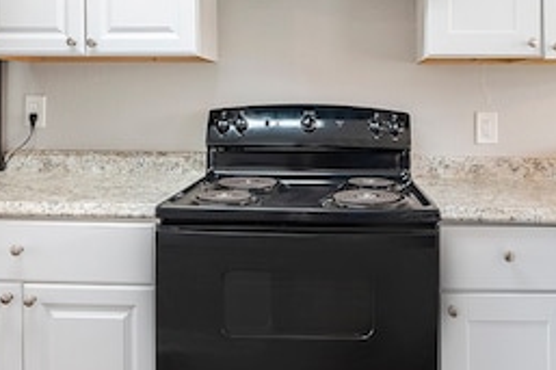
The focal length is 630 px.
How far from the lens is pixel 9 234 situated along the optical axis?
1857 millimetres

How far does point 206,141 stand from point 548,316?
1258 mm

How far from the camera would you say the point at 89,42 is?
207 cm

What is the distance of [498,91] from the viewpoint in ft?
7.55

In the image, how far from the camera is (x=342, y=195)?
1.86 metres

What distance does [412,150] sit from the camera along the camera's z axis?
2.35 meters

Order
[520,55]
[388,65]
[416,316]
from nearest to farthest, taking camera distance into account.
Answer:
1. [416,316]
2. [520,55]
3. [388,65]

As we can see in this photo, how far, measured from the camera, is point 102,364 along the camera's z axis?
73.4 inches

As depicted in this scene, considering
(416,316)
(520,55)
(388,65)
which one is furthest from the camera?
(388,65)

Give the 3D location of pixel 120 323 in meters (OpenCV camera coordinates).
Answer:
(-0.43, 0.37, 1.85)

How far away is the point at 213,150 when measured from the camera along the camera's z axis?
88.5 inches

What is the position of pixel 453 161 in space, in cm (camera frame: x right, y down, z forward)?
(66, -10, 232)

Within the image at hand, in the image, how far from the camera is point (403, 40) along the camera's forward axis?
2300 mm

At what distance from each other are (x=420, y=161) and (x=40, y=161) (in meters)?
1.43

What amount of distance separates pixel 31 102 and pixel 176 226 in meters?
1.09

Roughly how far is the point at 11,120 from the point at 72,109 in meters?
0.24

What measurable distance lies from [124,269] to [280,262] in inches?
17.8

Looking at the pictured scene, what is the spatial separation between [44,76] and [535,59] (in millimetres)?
1806

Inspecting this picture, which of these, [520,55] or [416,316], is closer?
[416,316]

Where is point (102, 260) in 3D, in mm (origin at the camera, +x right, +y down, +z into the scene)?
(-481, 200, 1834)

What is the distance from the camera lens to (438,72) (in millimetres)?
2300

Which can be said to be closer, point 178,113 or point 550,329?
point 550,329
